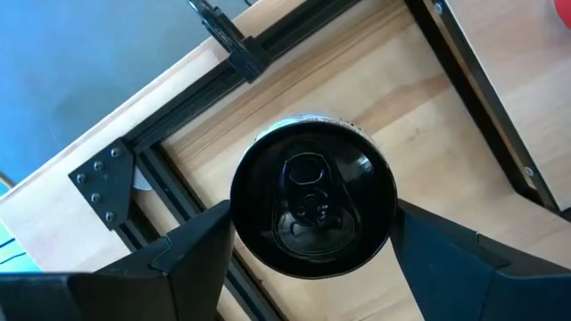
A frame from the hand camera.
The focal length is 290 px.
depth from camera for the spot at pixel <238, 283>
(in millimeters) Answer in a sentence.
The distance between the lens and the spot at pixel <238, 283> is 257 millimeters.
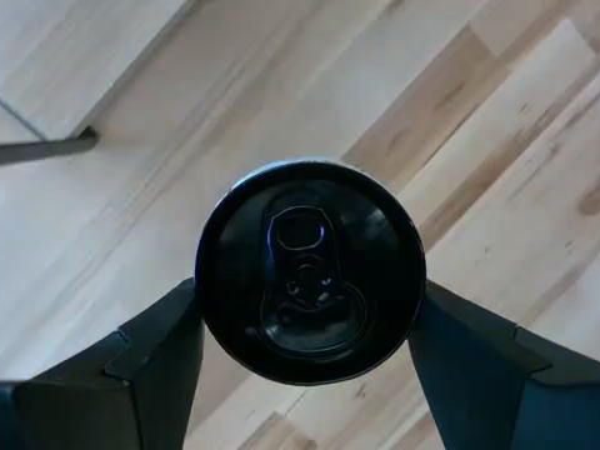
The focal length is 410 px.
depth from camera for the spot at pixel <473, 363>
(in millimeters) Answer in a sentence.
The distance between the lens and the spot at pixel <473, 363> is 76 millimeters.
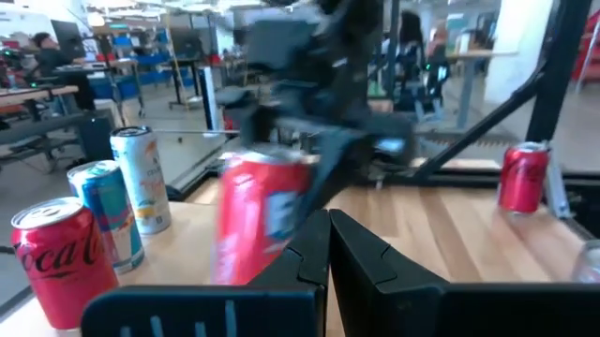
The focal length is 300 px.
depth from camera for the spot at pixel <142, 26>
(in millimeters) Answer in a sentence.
The distance between the lens and the spot at pixel <142, 26> is 4848 millimeters.
